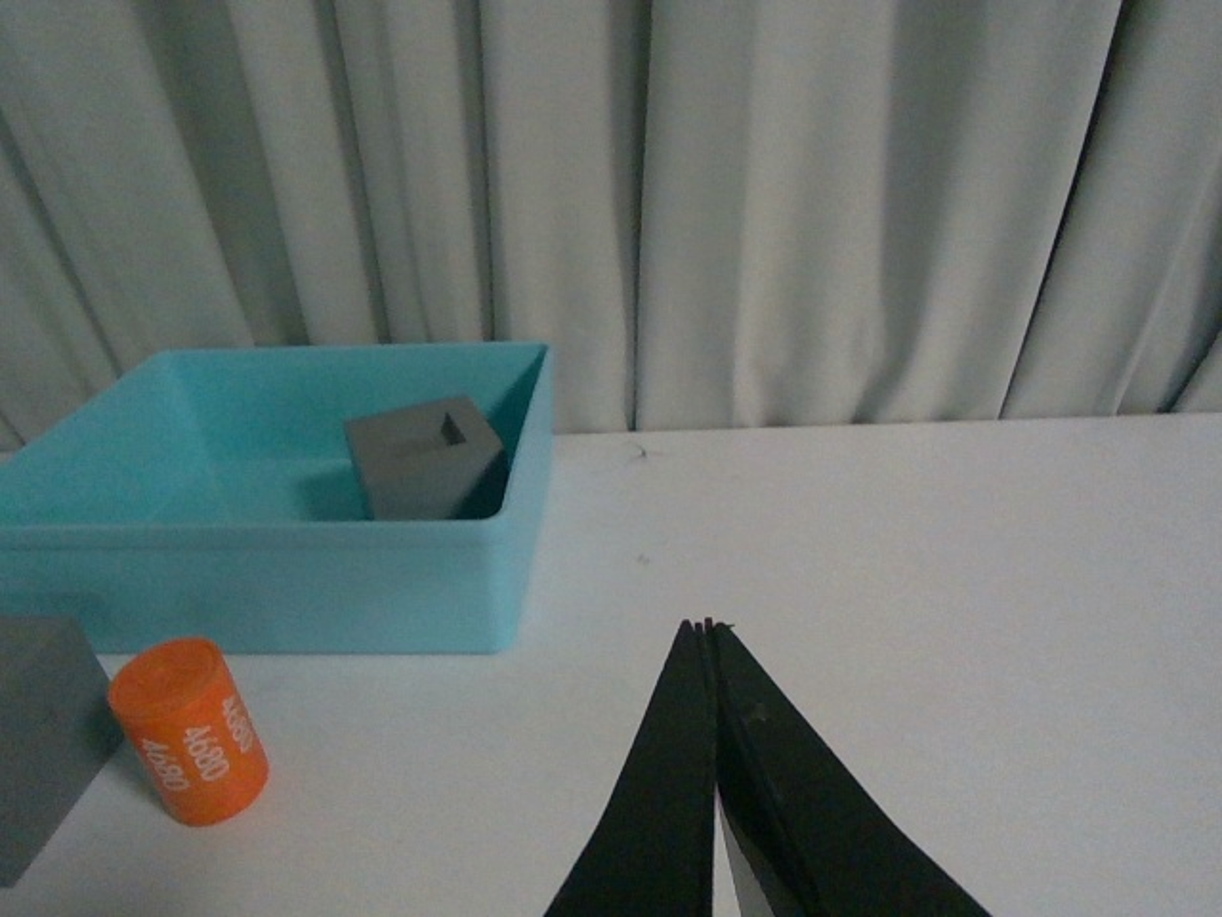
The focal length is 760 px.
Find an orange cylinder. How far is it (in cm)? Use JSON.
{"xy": [176, 702], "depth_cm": 32.7}
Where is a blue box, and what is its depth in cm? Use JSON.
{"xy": [193, 505], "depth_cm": 59.4}
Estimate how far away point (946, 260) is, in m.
0.582
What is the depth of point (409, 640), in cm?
44.8
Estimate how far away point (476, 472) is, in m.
0.487
